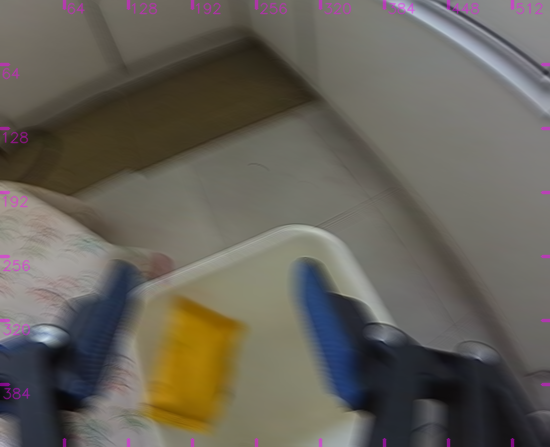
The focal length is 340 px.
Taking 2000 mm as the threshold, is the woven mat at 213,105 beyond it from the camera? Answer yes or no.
No
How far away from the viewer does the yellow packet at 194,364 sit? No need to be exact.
286 mm
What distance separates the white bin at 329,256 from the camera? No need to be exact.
332 mm
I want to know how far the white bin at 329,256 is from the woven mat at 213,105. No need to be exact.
653 mm
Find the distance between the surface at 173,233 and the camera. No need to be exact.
659 mm
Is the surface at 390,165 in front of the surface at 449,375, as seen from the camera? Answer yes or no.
No
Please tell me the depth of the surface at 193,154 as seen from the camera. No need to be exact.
764 mm
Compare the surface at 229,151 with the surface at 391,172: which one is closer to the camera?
The surface at 391,172
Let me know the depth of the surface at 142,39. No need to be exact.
806 mm
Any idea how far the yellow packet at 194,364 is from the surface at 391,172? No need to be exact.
492 mm
